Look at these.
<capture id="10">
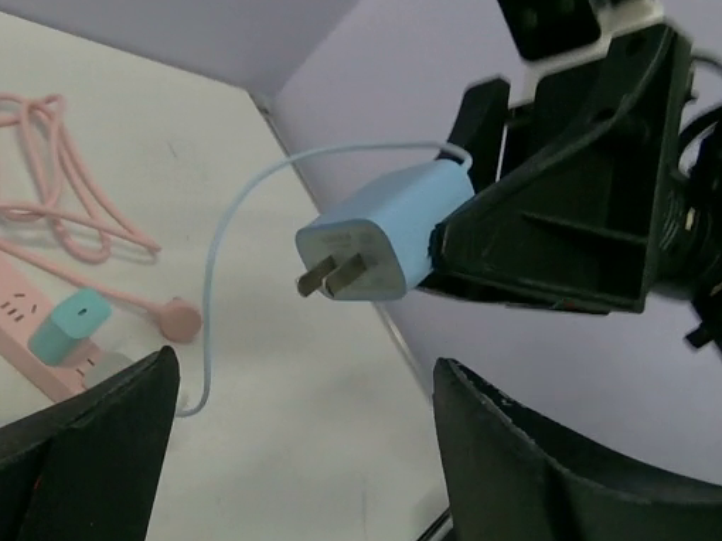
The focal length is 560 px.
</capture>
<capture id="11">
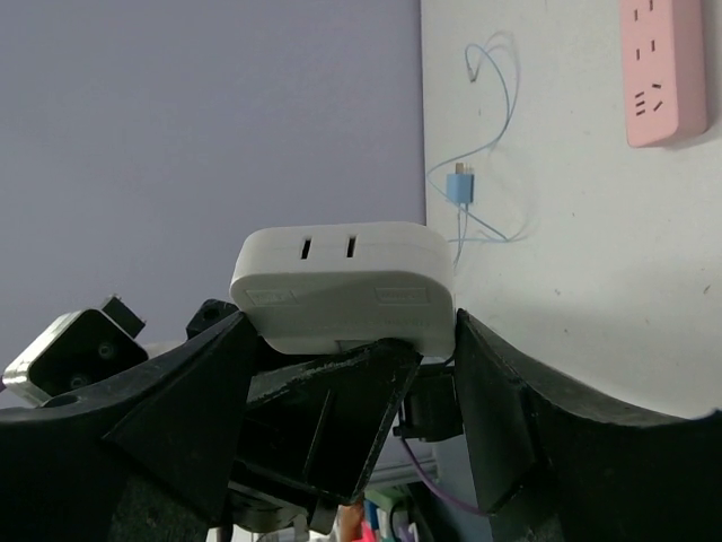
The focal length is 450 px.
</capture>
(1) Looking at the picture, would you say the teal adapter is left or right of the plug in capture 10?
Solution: left
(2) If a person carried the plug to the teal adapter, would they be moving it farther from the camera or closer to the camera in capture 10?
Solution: farther
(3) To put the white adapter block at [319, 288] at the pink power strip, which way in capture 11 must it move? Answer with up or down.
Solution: up
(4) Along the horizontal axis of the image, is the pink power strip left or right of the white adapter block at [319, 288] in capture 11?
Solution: right
